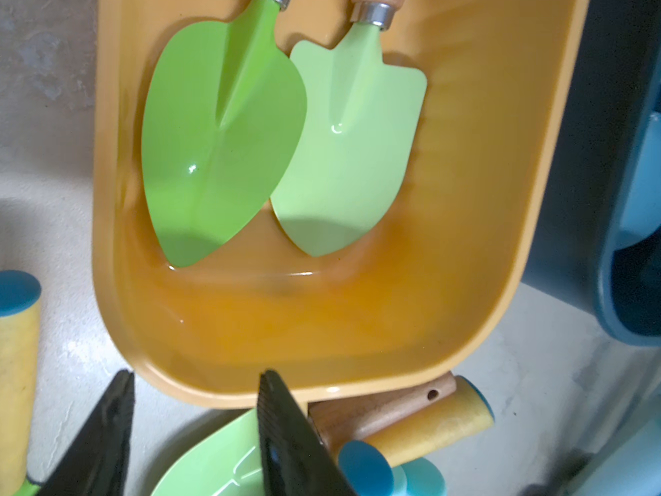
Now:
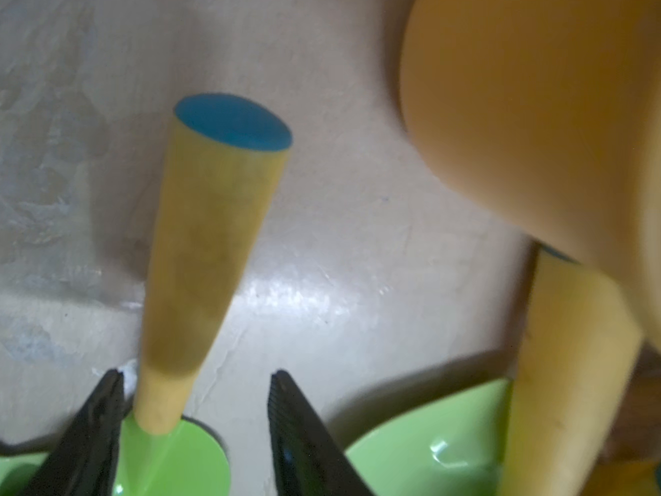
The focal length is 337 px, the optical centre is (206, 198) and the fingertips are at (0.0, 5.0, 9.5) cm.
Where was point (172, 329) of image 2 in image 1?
out of view
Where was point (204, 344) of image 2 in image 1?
[17, 424]
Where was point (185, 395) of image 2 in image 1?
[19, 467]
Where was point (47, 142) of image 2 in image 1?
out of view
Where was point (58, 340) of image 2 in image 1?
out of view
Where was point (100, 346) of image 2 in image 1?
out of view
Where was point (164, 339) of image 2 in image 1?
out of view
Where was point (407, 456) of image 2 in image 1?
[213, 475]
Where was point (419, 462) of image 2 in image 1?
[225, 478]
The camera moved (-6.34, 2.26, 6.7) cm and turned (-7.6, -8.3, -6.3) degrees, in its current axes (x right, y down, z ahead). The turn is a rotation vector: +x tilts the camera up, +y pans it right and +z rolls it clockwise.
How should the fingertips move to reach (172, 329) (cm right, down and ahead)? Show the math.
Same point in image 1: out of view, so can't triangulate
Estimated depth: about 8.7 cm
Right of the camera: about -0.9 cm
Down from the camera: about 3.1 cm
From the fingertips = (right, down, depth) - fingertips = (-0.9, 3.1, 8.7) - (0.0, 5.0, 9.5) = (-0.9, -1.9, -0.8) cm
Is that point where the fingertips would close? no
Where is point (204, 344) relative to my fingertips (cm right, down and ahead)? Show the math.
Same point in image 1: (17, 424)
Lens distortion: small
Without the rotation = (17, 424) rotated by (7.6, 8.3, 6.3) degrees = (69, 336)
Shift in x = 69 - 204 = -135 px
Pixels from centre = 69 - 206 = -137 px
Depth = (focal length * move right - pixels from centre * move ahead) / shift = (337 * (-6.34) - (-137) * 6.7) / (-135) = (-2136.58 - (-917.9)) / (-135) = -1218.68 / (-135) = 9.0 cm
Right of the camera: about -0.1 cm
Down from the camera: about 3.7 cm
From the fingertips = (right, down, depth) - fingertips = (-0.1, 3.7, 9.0) - (0.0, 5.0, 9.5) = (-0.1, -1.3, -0.5) cm
Is that point where the fingertips would close? maybe
